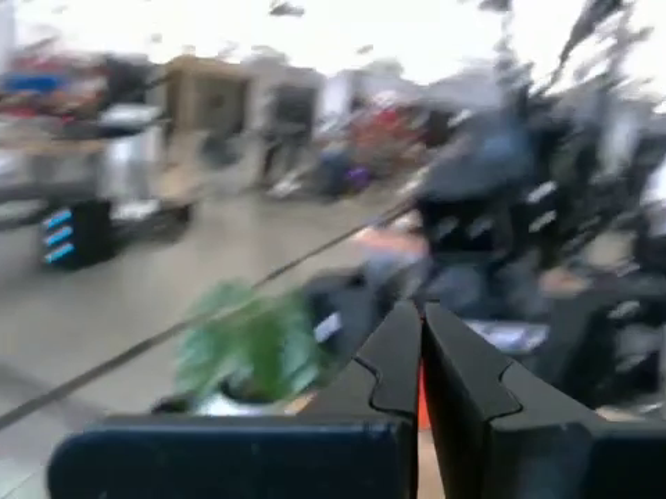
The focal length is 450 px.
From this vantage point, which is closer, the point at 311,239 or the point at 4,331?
the point at 4,331

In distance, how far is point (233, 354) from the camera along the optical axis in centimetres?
47.7

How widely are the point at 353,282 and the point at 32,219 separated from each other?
401.2 cm

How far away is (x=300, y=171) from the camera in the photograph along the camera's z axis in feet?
19.085

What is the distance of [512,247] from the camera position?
0.754 ft

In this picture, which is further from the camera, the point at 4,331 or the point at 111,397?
the point at 4,331

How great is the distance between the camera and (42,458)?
1709mm

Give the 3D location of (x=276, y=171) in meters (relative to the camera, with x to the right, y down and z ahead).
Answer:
(-0.699, -0.997, 5.826)

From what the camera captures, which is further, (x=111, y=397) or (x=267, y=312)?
(x=111, y=397)

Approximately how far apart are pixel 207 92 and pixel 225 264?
103.86 inches

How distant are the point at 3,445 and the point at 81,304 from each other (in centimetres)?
126.7

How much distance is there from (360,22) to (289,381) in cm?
535.1

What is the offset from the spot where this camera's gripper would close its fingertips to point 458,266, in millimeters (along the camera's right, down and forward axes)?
(48, -11, 131)

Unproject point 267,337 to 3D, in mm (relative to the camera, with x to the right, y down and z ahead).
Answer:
(-68, 92, 478)

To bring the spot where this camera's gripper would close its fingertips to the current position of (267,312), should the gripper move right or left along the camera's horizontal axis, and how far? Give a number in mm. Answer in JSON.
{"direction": "left", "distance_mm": 90}

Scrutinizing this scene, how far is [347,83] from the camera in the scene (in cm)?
546.9

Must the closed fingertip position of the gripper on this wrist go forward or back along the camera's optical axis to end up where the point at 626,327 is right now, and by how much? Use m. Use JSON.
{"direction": "forward", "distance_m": 0.083}

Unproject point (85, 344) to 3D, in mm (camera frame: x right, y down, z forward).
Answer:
(-1292, 500, 2470)

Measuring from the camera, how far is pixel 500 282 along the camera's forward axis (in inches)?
9.02

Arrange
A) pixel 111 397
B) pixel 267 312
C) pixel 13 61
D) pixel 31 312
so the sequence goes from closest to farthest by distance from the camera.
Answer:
pixel 267 312
pixel 111 397
pixel 31 312
pixel 13 61

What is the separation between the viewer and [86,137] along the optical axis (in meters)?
3.659

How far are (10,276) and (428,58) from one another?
175.07 inches

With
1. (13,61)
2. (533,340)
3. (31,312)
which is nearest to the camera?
(533,340)

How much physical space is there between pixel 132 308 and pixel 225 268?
2.964ft

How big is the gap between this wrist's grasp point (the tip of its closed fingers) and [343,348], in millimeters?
138

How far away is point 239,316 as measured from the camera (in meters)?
0.493

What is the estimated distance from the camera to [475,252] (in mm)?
235
